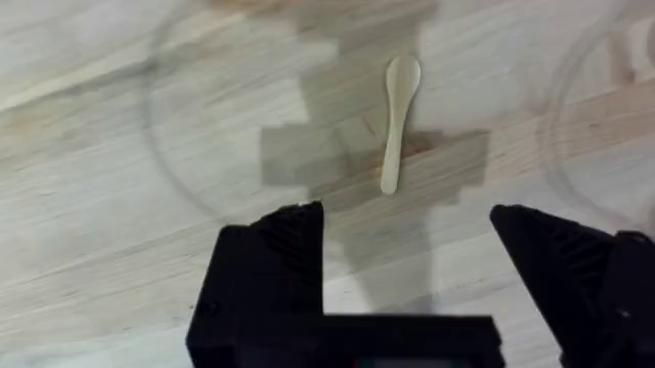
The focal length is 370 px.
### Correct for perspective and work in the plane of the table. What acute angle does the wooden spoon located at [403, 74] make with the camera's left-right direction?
89°.

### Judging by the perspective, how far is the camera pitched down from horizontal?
72°.

